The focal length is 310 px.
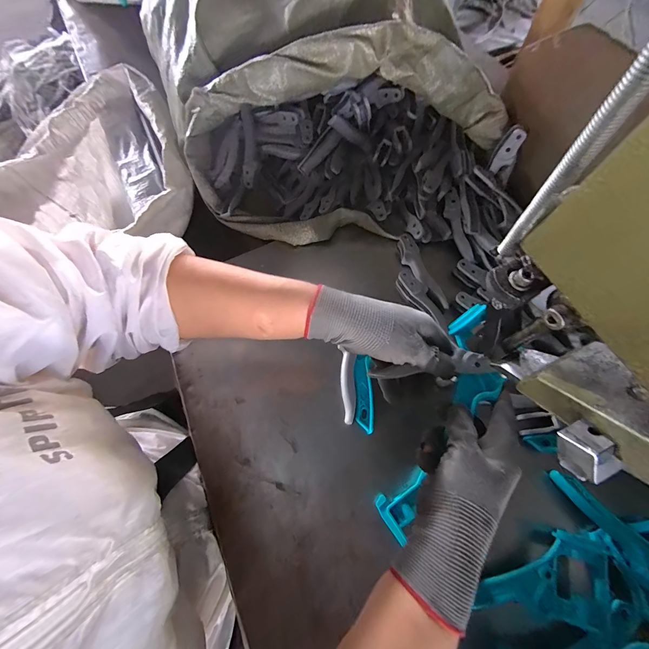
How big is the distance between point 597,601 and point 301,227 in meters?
0.529

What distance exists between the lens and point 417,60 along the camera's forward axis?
39.6 cm

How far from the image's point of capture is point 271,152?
50.1 cm

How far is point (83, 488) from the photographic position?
0.178 meters

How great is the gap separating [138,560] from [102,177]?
0.885m

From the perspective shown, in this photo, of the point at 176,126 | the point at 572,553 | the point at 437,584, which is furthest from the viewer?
the point at 176,126

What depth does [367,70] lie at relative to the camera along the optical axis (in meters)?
0.404

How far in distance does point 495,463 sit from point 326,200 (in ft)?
1.368

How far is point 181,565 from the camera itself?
263 millimetres

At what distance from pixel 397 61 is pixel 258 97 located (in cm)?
18.3

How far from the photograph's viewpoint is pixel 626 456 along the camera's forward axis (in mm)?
152

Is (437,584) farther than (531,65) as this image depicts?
No

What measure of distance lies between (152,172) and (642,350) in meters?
0.645

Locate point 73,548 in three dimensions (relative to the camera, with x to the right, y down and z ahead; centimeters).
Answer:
(-13.2, 11.8, 16.1)

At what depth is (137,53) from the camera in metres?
0.689

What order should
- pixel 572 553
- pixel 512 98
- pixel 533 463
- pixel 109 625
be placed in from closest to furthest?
pixel 109 625 → pixel 572 553 → pixel 533 463 → pixel 512 98

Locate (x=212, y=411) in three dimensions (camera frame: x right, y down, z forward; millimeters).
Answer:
(-140, 108, 382)

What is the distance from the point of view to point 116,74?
0.584 metres

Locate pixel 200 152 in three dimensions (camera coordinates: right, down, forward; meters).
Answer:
(-0.176, -0.246, 0.437)

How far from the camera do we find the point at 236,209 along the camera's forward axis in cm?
48.1

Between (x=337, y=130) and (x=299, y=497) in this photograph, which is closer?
(x=299, y=497)

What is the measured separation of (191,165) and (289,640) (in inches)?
22.17

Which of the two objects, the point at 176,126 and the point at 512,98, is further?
the point at 176,126
